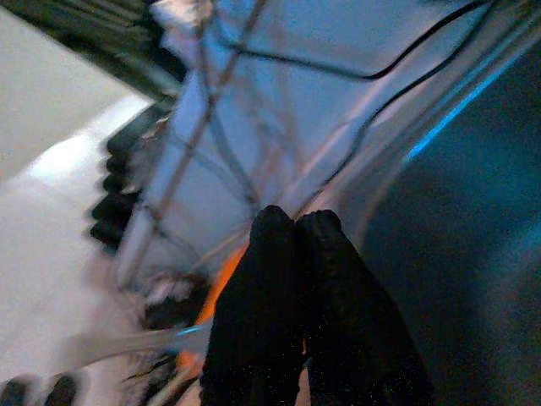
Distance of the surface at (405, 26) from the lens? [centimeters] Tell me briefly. 33.9 centimeters from the camera.
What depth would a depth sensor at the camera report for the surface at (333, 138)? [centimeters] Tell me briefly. About 44.5 centimeters.
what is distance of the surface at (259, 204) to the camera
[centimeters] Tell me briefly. Its depth is about 54.6 centimeters.
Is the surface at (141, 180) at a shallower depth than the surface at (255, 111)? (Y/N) N
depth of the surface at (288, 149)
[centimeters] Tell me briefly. Looks like 47.1 centimeters.
